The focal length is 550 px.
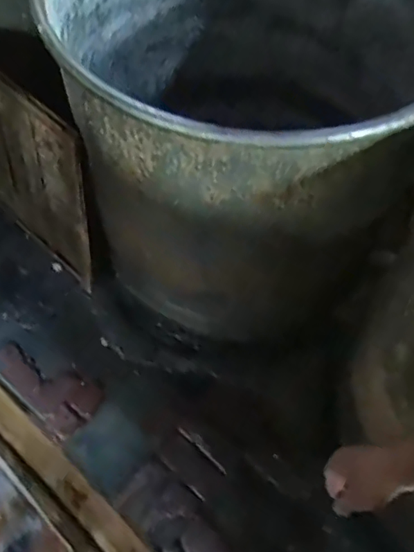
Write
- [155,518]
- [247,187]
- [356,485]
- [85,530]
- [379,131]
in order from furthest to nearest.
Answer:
[155,518]
[247,187]
[379,131]
[356,485]
[85,530]

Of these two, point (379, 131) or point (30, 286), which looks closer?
point (379, 131)

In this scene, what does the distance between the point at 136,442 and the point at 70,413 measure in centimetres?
18.8

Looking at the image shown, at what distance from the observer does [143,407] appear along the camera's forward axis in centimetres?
144.1

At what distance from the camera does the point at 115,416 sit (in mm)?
1460

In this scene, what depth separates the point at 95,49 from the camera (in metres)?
1.317

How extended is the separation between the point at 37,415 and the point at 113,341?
26.8 cm

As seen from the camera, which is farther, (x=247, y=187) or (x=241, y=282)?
(x=241, y=282)

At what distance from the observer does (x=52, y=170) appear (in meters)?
1.267

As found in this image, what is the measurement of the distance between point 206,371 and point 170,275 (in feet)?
1.097

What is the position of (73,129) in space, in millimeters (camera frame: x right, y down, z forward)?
(-274, -300, 1099)

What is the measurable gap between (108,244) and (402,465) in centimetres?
95.7

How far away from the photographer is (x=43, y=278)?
1.610 m

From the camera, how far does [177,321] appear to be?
1.486 m

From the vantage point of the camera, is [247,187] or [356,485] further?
[247,187]

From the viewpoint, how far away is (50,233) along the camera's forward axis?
5.141ft

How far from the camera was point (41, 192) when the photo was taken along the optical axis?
141.2 centimetres

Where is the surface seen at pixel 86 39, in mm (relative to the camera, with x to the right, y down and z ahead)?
(-291, -568, 1279)

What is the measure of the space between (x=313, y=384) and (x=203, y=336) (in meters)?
0.310

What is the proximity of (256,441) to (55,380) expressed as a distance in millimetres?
549

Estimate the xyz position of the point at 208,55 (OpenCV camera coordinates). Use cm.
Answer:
(0.5, -69.3, 169.1)

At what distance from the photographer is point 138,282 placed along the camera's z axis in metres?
1.440

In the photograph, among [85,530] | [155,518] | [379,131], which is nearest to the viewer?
[85,530]
